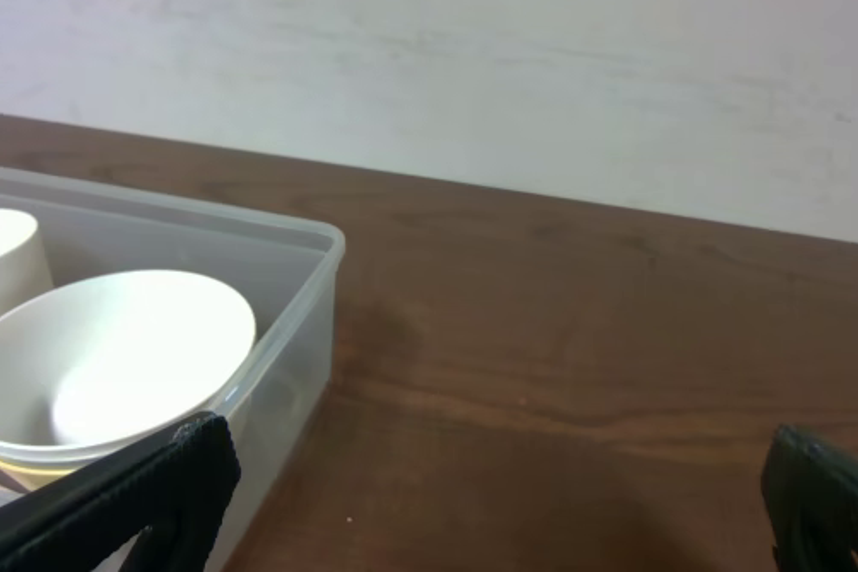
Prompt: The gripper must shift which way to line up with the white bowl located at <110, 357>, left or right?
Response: left

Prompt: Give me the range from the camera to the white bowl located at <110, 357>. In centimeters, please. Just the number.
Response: 27.4

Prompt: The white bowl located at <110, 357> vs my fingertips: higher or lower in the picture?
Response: higher

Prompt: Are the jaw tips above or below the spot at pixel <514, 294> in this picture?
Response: below

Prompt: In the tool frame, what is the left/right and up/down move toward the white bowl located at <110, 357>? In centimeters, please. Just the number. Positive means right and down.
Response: -19.0, 8.6

